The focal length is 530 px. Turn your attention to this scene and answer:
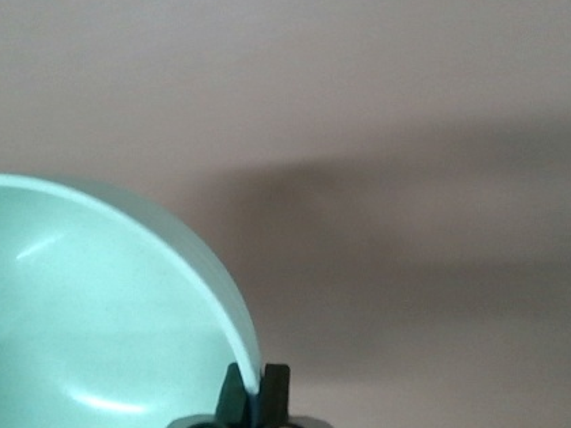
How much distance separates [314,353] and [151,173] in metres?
0.14

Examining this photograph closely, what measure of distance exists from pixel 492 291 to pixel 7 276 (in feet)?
0.79

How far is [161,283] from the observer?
0.18 meters

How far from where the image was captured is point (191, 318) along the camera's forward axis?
0.615ft

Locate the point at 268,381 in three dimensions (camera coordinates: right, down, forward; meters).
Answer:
(-0.005, 0.046, 0.146)

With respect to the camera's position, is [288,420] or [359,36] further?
[359,36]

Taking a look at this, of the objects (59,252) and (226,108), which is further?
(226,108)

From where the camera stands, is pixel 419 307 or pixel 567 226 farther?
pixel 419 307

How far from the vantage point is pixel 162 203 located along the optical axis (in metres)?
0.31

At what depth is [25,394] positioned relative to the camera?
0.609ft

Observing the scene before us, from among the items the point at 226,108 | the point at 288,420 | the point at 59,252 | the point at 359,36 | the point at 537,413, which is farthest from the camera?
the point at 537,413

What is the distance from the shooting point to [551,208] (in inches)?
10.77

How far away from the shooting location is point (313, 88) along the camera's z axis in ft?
0.90

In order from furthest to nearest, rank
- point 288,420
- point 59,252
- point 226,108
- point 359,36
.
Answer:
point 226,108 → point 359,36 → point 59,252 → point 288,420

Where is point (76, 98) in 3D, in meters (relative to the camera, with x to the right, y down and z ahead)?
(-0.118, -0.065, 0.297)

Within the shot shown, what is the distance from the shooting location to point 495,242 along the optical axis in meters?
0.28

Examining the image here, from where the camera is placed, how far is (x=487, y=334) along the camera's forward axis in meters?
0.30

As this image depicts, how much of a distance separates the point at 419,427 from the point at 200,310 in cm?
20.4

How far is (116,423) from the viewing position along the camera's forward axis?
0.630 feet

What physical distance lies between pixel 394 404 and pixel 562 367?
0.10 meters

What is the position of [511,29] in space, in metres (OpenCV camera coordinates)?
(0.110, -0.090, 0.252)

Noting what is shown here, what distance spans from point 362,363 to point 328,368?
0.84 inches

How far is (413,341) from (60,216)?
214mm
